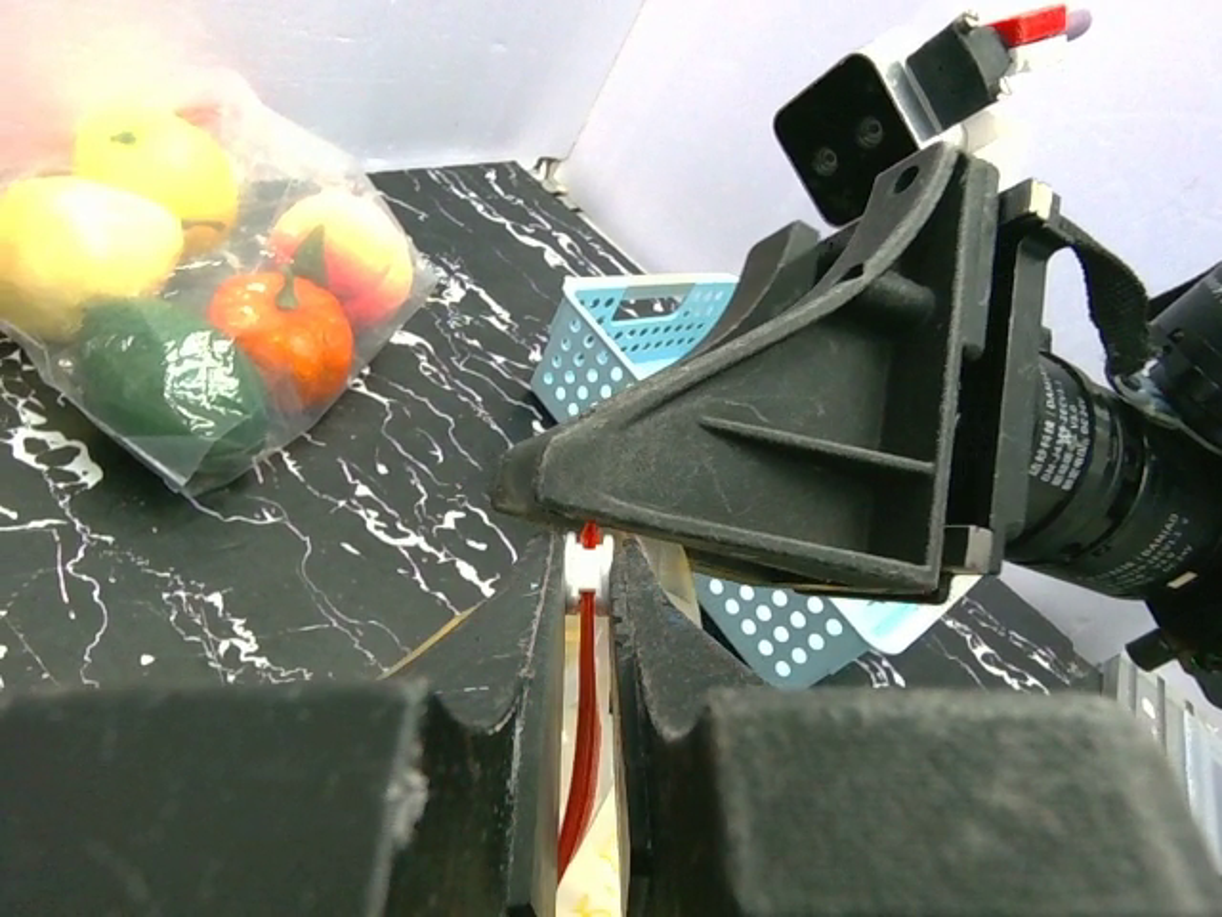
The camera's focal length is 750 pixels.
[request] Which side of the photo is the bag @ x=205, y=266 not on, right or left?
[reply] Right
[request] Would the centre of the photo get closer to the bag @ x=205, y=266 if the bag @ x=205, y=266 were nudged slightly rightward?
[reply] Yes
